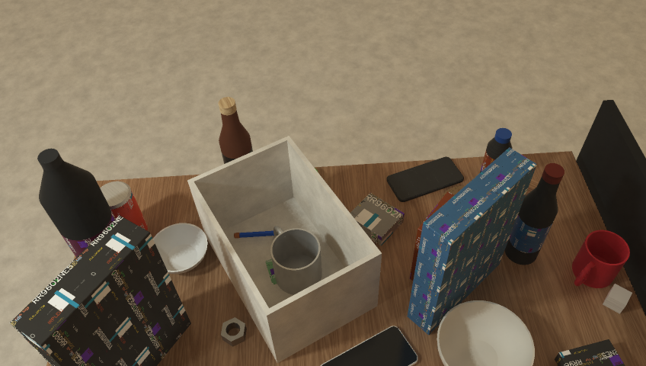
From the camera, how far is the pencil at (253, 234)? (in millimetres) Reply in plain English.
The pencil at (253, 234) sits about 1119 millimetres away.

Between the bottle at (72, 201) and the box at (377, 218), which is nearer the lens? Reply in plain English.
Closer: the bottle

At what distance from the camera does point (453, 151) appear? (in millimetres) Reply in plain English.
About 2457 millimetres from the camera.

is the camera less than 2000 millimetres away from the mug at (604, 252)
True or false?
true

